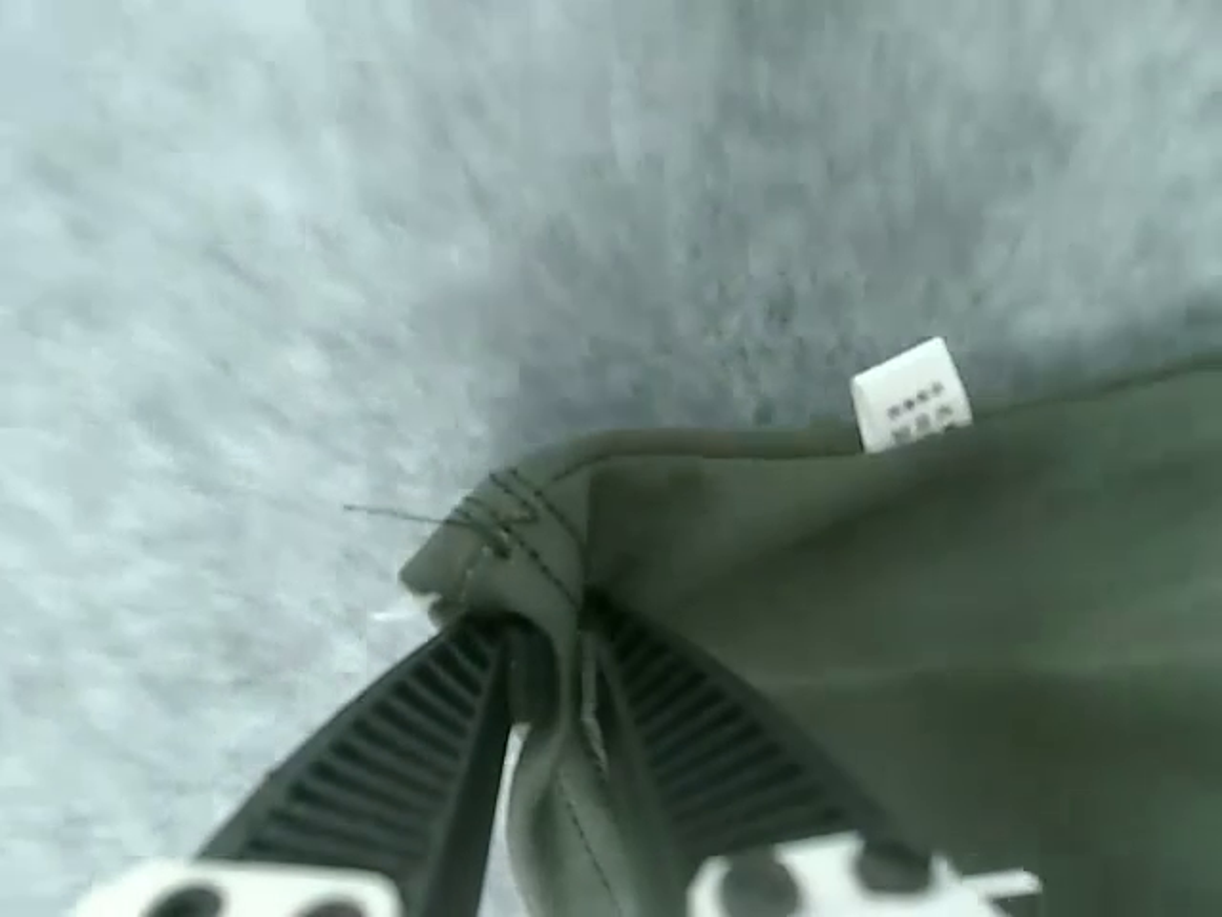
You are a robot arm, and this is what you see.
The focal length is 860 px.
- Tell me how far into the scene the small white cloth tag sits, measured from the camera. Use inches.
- approximately 5.4 inches
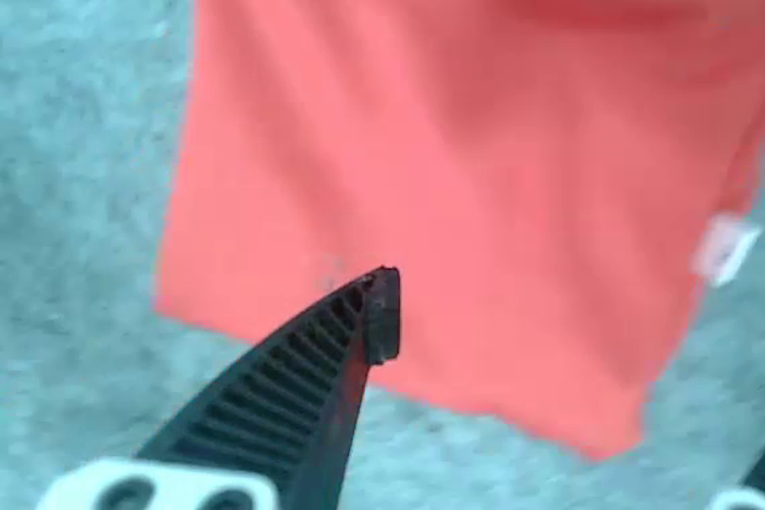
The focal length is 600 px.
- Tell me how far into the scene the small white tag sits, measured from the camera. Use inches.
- approximately 7.3 inches
